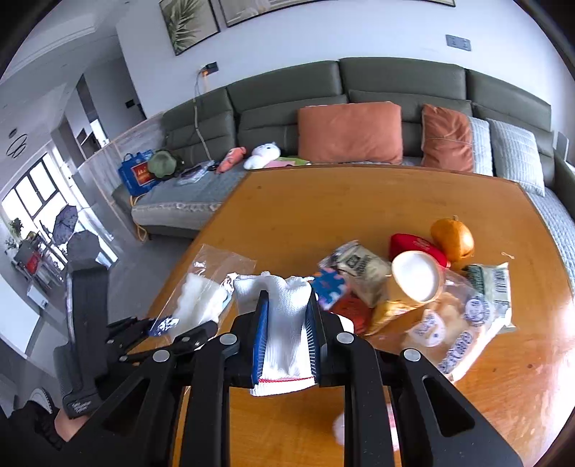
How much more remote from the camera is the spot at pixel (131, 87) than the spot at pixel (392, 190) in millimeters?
1751
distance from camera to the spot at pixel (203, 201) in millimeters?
1062
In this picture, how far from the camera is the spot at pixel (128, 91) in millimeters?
2126
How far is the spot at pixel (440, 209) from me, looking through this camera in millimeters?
321
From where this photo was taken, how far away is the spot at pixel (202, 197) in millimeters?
1090
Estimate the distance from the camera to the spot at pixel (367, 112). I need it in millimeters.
888
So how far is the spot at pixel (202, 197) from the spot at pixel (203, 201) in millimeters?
40
